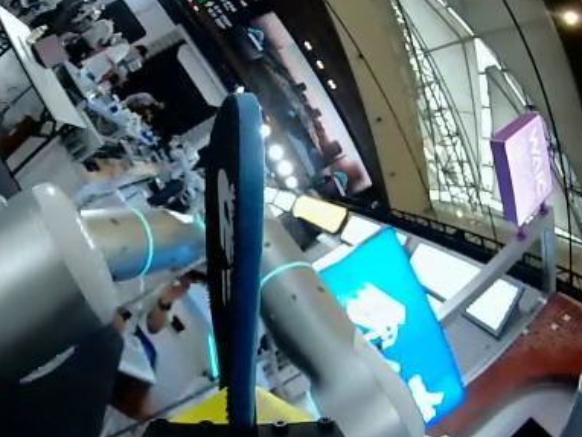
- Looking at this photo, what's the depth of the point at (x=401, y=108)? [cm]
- 560.8 cm
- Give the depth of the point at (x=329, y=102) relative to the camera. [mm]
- 6609 mm
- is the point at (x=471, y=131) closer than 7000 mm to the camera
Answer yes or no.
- Yes
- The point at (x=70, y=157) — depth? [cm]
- 199.1 cm
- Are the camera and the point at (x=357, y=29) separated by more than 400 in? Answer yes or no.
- No
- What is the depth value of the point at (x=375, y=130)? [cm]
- 583.3 cm
